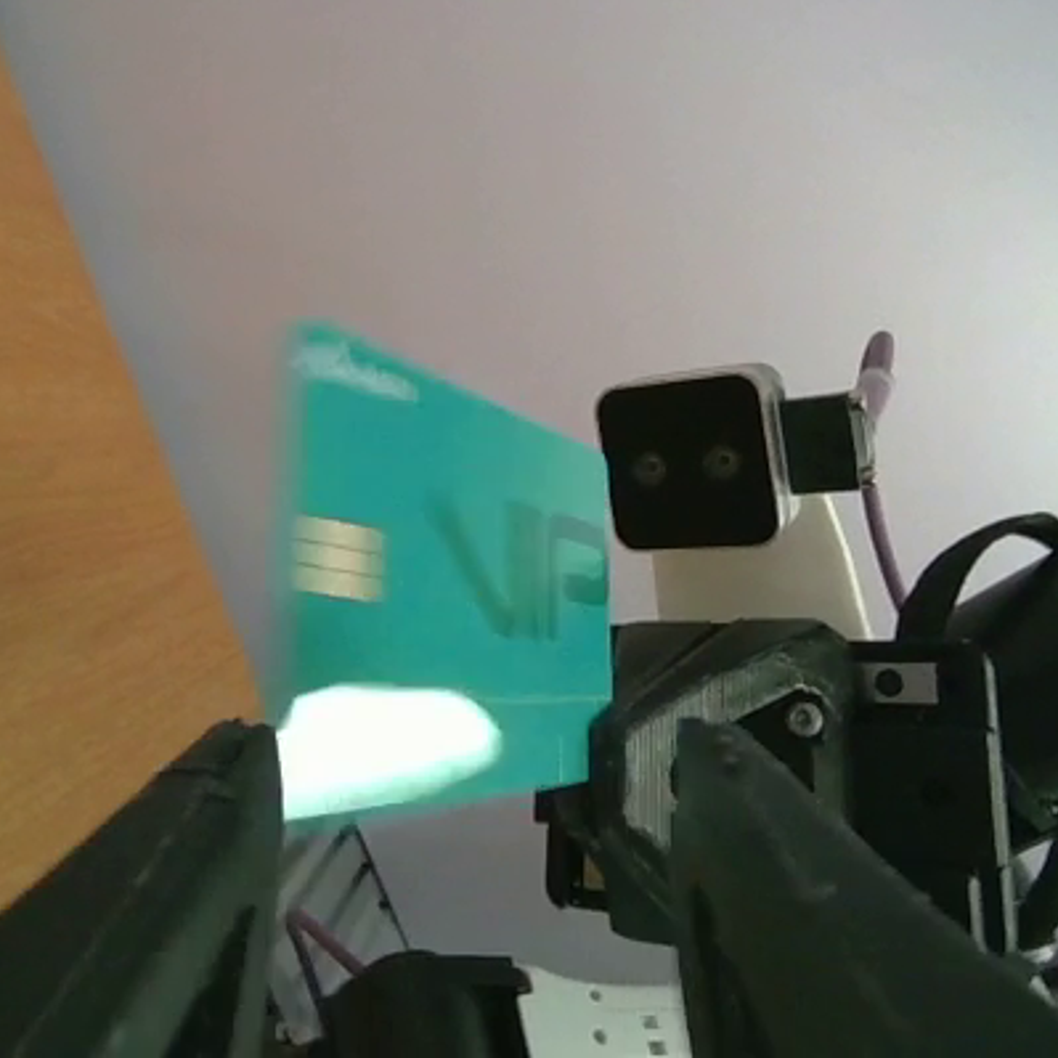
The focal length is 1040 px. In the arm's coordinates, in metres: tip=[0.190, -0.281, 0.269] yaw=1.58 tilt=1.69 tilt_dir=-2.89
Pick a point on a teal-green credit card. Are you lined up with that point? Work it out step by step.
Teal-green credit card: at (444, 521)
Going straight down, the gripper lands: left of the picture
Gap right in the picture ~ -0.013 m (measured parallel to the ground, though from here the point appears right of the landing spot)
Gap up in the picture ~ 0.042 m
Picture right, in the arm's axes = (cos(yaw), sin(yaw)) = (cos(1.58), sin(1.58)) = (-0.009, 1.000)
Picture up, in the arm's axes = (-sin(yaw), cos(yaw)) = (-1.000, -0.009)
Move = gap right * picture right + gap up * picture up = -0.013 * (-0.009, 1.000) + 0.042 * (-1.000, -0.009) = (-0.042, -0.013) m
Target = tip + move = (0.190, -0.281) + (-0.042, -0.013) = (0.148, -0.294) m
Distance to move = sqrt((-0.042)**2 + (-0.013)**2) = 0.044 m
Lined up (within 0.02 m)? 0.044 >= 0.02, so no
